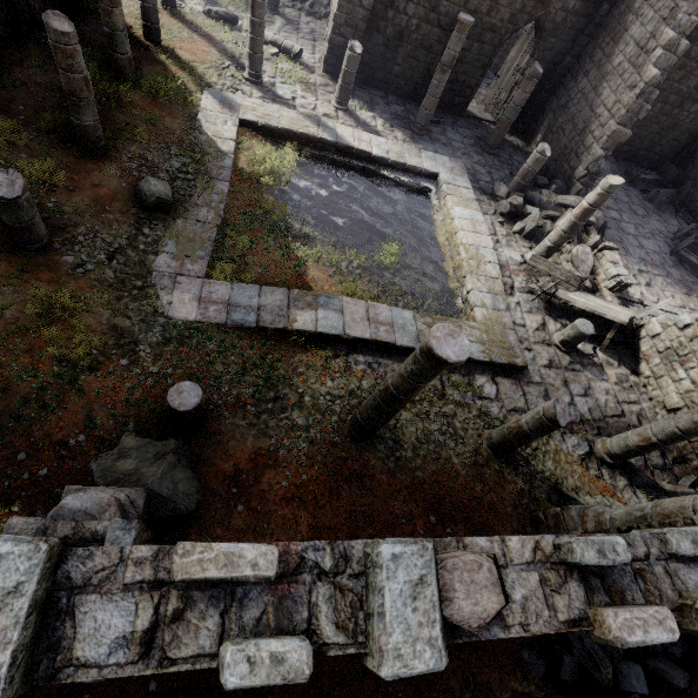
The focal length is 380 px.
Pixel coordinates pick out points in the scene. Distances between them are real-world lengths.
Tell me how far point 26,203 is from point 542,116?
67.3 feet

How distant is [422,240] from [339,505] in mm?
9343

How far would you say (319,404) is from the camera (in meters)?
8.15

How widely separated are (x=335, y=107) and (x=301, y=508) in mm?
15271

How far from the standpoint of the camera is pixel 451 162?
49.9ft

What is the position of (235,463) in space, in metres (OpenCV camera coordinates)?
(-2.10, 2.12, 6.85)

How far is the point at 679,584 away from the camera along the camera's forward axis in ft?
11.5

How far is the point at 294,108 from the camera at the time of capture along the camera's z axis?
1445 cm

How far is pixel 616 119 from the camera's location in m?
14.4

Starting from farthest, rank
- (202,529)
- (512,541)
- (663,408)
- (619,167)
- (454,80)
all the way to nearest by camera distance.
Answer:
(619,167) → (454,80) → (663,408) → (202,529) → (512,541)

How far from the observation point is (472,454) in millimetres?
8703

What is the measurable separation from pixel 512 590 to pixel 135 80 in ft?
49.8

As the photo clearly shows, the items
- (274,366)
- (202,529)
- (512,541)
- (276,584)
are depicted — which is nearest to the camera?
(276,584)

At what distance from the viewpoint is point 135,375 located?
7173mm

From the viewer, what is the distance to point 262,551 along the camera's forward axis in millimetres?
2543

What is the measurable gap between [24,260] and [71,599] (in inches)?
301

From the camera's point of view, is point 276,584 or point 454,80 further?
point 454,80

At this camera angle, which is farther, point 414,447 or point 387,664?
point 414,447

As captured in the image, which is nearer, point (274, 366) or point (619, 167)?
point (274, 366)

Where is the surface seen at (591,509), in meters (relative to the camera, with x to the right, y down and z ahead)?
(4.68, 3.11, 7.31)

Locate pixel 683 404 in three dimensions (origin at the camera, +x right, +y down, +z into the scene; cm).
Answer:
(958, 161, 1098)

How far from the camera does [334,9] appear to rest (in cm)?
1504

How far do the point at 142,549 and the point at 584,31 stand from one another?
22696 millimetres
